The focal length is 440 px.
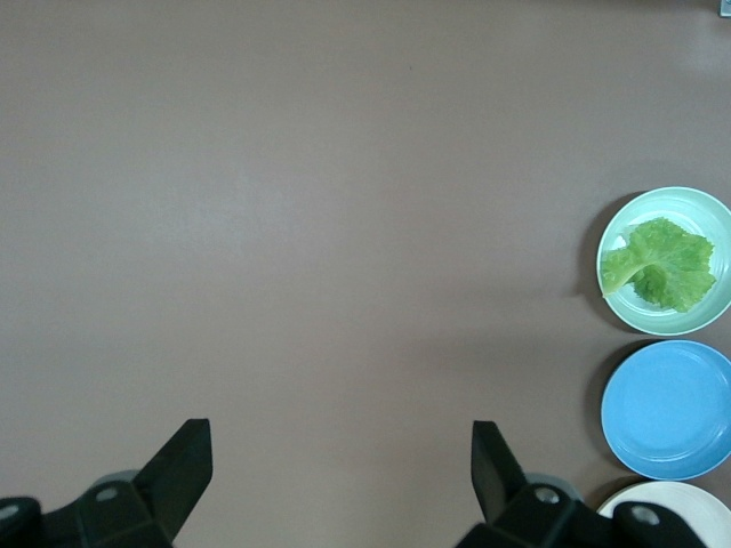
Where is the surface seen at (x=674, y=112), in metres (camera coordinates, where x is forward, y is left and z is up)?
(0.596, -0.415, 0.227)

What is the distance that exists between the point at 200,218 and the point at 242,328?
6.46 inches

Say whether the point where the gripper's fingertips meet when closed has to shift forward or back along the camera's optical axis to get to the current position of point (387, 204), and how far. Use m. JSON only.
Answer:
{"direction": "forward", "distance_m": 0.446}

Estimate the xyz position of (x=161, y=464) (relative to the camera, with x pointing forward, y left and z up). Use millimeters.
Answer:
(121, 57, -51)

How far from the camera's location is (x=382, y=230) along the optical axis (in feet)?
2.01

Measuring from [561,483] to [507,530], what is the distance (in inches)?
25.74

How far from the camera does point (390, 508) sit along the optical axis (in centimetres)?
64.6

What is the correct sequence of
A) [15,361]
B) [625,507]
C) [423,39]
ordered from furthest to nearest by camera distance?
[15,361]
[423,39]
[625,507]

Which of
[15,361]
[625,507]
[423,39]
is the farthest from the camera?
[15,361]

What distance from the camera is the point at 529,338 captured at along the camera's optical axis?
24.51 inches

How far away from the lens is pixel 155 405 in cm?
63.8

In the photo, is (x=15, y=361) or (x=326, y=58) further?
(x=15, y=361)

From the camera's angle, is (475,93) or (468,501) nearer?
(475,93)

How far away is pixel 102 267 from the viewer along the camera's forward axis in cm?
62.2

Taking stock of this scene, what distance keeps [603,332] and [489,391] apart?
181mm

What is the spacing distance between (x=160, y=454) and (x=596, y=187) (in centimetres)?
63.3

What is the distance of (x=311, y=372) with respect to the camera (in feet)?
2.07

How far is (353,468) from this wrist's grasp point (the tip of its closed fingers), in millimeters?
523

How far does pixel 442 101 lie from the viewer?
59.8cm

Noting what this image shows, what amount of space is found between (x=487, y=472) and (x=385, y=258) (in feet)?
1.62

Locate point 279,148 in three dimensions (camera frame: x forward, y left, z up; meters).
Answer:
(0.606, 0.123, 0.178)

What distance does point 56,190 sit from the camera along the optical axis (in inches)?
24.18

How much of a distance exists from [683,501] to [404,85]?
27.82 inches

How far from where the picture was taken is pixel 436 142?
603 millimetres

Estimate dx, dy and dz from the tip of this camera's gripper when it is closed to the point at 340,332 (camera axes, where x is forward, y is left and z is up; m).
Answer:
(0.461, 0.029, -0.014)

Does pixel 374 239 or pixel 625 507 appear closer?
pixel 625 507

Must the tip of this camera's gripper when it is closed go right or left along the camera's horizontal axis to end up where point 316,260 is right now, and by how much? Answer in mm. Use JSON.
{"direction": "left", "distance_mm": 62}
